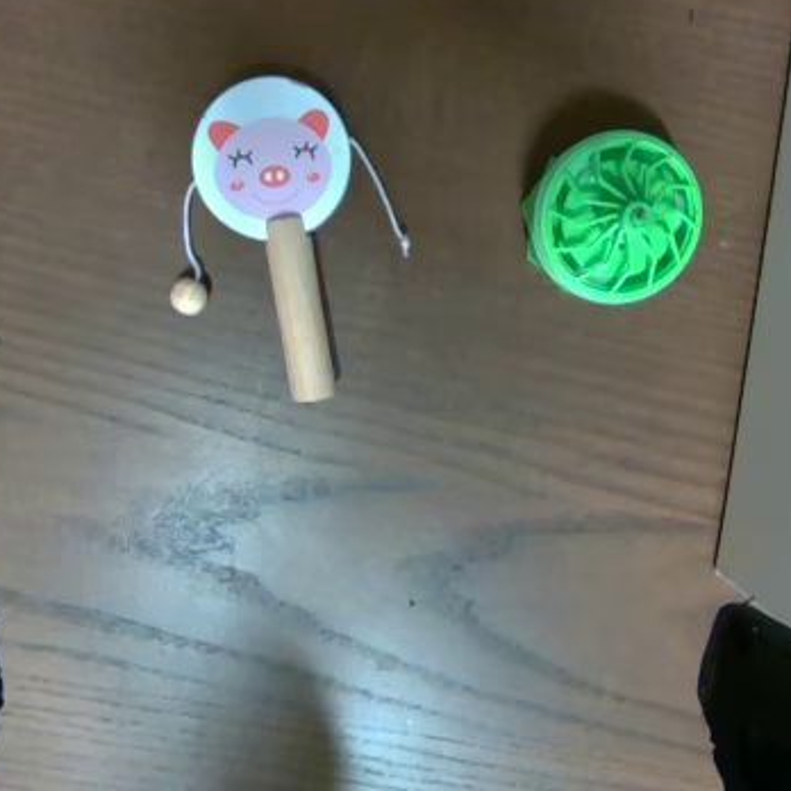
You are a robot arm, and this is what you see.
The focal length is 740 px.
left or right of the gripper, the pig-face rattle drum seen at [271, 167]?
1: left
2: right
1
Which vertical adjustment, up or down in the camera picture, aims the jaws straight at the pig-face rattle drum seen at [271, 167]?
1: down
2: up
2
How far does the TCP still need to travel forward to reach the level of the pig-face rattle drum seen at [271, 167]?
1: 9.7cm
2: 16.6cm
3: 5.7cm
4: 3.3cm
2
